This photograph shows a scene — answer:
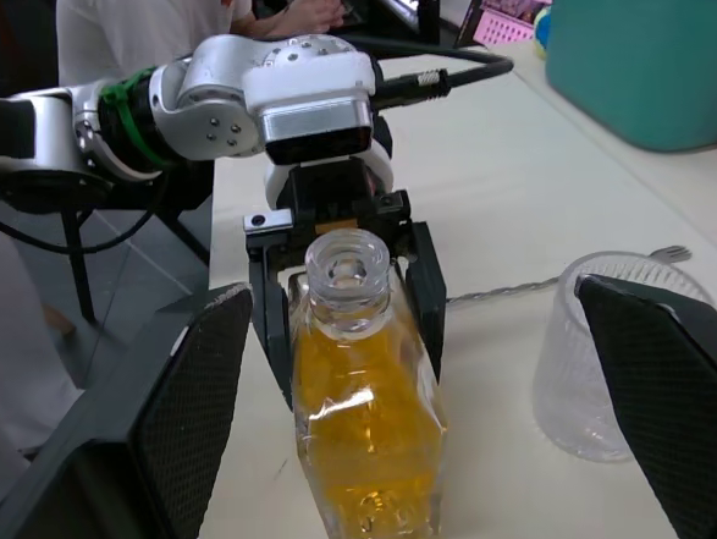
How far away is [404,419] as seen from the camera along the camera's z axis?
168 millimetres

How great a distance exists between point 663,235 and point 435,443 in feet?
1.051

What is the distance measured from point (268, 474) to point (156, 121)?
0.211 m

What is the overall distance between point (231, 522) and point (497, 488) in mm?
141

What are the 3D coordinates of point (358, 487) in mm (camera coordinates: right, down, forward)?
(0, 82, 182)

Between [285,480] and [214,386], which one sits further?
[285,480]

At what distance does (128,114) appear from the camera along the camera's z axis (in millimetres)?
290

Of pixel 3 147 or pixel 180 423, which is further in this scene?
pixel 3 147

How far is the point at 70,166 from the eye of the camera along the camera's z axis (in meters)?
0.302

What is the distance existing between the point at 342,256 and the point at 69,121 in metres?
0.245

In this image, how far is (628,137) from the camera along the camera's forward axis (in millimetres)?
477

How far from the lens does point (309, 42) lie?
0.621 feet

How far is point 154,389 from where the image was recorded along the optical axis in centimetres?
6.2

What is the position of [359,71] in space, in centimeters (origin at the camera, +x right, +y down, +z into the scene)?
(0.0, -7.0, 16.8)

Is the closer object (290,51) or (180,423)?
(180,423)

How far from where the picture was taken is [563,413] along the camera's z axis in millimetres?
259

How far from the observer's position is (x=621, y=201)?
1.390 feet

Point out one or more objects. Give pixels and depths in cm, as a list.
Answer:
- white shirt (138, 25): 84.5 cm
